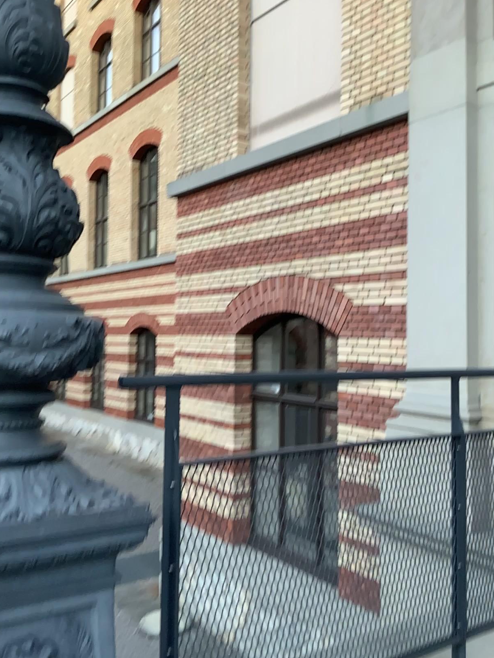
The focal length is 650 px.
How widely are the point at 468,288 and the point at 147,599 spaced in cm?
358

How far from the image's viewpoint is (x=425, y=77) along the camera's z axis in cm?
478

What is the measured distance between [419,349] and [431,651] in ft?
9.35

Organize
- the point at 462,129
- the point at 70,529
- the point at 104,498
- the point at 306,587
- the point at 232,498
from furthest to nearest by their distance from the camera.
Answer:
the point at 462,129
the point at 306,587
the point at 232,498
the point at 104,498
the point at 70,529

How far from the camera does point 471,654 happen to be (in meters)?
2.35

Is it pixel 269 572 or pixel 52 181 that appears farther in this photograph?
pixel 269 572

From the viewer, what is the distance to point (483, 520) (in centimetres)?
232

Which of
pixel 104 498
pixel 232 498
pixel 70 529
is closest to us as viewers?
pixel 70 529

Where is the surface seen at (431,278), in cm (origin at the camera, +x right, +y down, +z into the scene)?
(136, -37, 474)

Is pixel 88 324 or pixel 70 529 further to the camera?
pixel 88 324

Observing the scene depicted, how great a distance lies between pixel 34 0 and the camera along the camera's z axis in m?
1.33

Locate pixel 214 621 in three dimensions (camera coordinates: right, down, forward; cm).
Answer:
(-8, 73, 165)

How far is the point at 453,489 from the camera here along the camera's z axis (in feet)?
7.13

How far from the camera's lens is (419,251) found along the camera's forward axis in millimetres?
4806

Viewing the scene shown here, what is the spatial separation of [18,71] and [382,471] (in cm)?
147

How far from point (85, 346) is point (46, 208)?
0.29 meters

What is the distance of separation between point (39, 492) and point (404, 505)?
1.21 meters

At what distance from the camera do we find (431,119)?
15.5ft

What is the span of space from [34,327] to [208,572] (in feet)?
2.61

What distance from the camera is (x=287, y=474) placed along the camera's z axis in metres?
1.79

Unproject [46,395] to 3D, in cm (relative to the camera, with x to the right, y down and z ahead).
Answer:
(-40, 13, 133)

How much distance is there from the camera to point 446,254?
4.65 meters

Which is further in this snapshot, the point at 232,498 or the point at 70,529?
the point at 232,498
